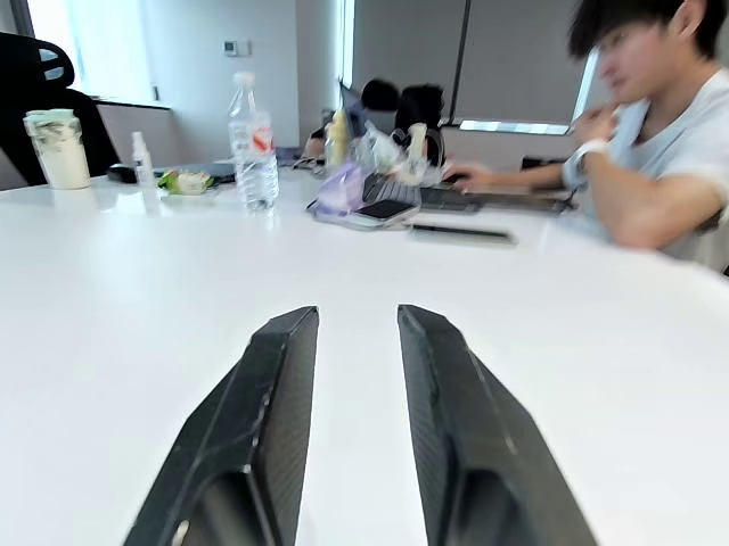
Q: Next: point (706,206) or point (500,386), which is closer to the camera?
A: point (500,386)
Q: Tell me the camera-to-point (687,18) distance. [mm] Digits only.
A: 556
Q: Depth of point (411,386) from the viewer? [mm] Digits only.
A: 82
